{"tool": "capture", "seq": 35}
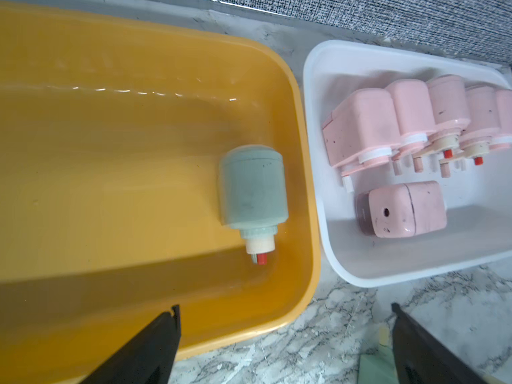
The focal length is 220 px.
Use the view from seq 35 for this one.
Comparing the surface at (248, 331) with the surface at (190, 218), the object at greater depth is the surface at (190, 218).
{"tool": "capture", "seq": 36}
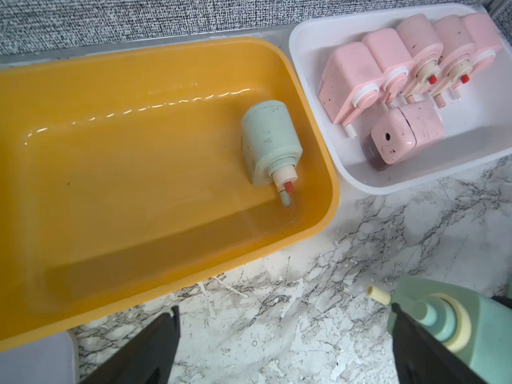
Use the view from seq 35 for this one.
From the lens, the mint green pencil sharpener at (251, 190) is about 178 millimeters away.
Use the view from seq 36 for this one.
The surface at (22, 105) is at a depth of 281 millimeters.
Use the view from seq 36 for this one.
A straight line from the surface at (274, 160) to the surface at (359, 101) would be 150 millimeters long.
